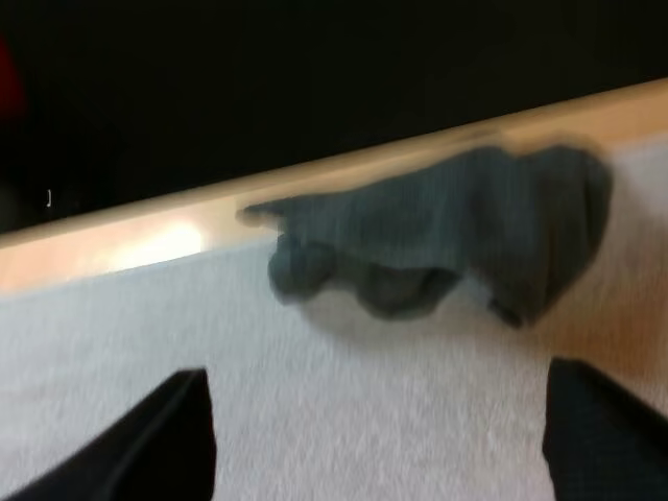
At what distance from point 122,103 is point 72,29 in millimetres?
76

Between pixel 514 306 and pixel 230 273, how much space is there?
20.9 cm

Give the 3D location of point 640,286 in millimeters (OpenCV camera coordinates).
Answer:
(183, 16, 394)

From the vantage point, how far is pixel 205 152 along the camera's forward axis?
537 mm

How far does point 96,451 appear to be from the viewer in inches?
3.08

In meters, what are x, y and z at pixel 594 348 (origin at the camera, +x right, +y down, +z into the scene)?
(0.151, 0.053, 0.384)

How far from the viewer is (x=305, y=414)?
41.1cm

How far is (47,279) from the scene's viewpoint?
20.63 inches

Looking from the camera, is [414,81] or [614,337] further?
[414,81]

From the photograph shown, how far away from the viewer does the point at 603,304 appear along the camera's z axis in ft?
1.294

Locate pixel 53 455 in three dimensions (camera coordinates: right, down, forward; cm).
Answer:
(-20.0, 13.6, 44.6)

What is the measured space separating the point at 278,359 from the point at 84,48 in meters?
0.325

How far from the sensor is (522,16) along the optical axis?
0.492 m

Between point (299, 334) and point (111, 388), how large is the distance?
14.3cm

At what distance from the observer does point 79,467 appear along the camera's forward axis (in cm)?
7.5

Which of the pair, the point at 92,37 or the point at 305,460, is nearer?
the point at 305,460

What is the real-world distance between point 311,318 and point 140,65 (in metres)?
0.268

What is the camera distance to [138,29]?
0.532 meters

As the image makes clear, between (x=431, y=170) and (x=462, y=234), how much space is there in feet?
0.146

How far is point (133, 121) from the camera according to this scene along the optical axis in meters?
0.552

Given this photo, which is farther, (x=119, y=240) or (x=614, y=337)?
(x=119, y=240)
